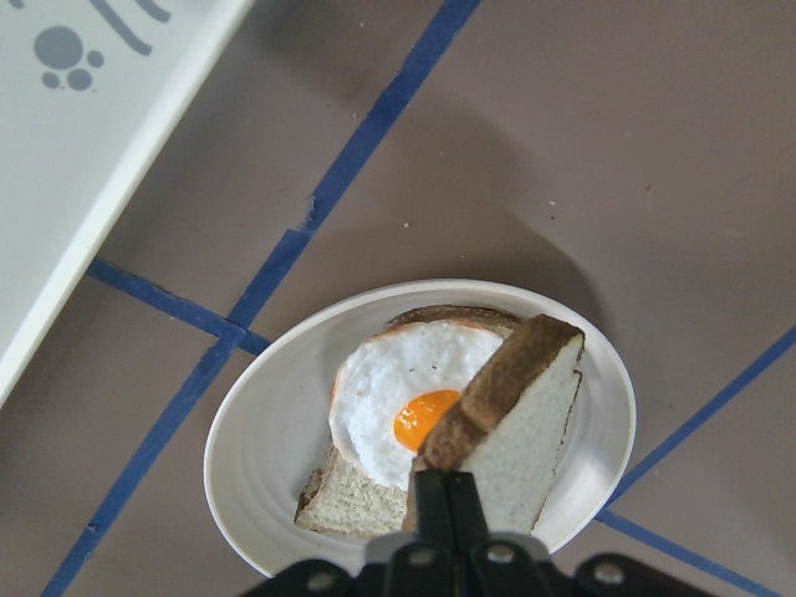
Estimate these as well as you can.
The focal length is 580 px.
If the jaws kept going straight ahead, would they pass within 2 inches of the plate located at 269,432? (yes/no)
=> no
Would the hand remain short of the plate located at 269,432 following a 1.6 inches forward move along its axis? (yes/no)
=> yes
